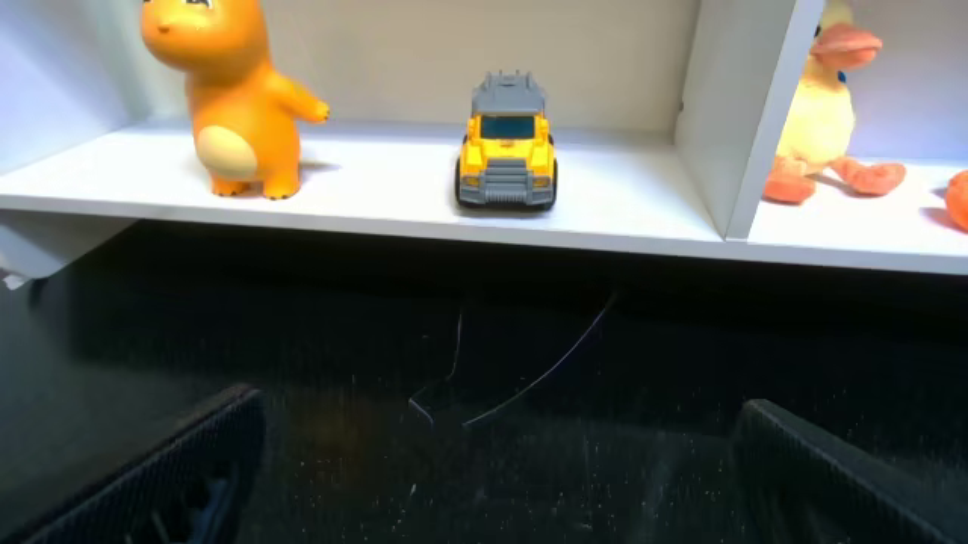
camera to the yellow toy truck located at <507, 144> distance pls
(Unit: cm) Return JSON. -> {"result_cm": 28.3}
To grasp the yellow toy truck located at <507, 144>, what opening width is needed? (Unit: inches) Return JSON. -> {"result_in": 2.0}
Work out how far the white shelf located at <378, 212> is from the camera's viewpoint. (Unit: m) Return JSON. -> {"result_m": 0.313}
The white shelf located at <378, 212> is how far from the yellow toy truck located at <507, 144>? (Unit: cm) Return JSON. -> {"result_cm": 9.3}
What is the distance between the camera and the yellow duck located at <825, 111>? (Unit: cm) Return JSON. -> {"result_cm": 31.6}
